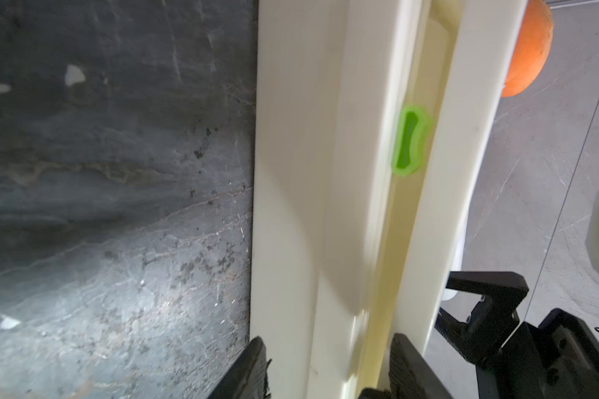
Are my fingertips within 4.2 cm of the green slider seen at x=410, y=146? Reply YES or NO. NO.
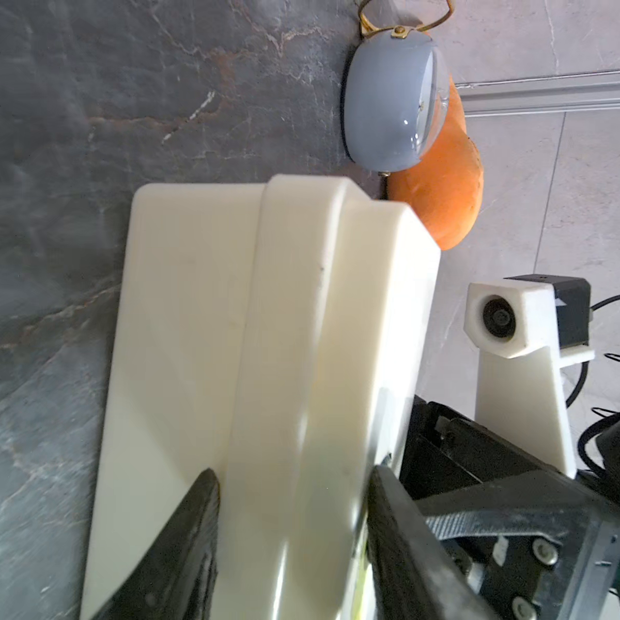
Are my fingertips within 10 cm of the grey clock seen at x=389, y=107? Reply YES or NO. NO.
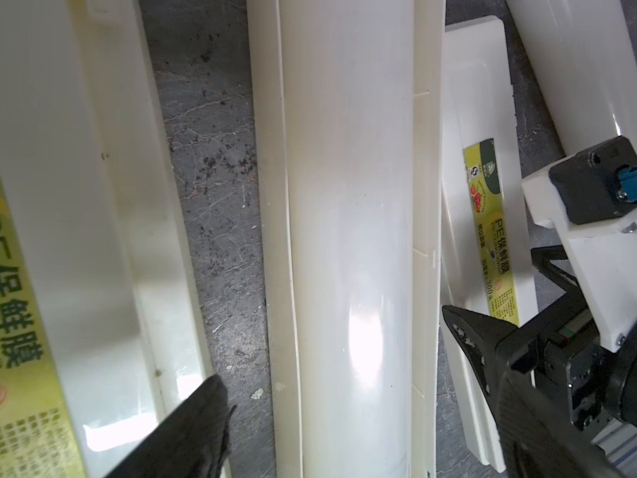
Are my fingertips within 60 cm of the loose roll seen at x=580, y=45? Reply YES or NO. YES.
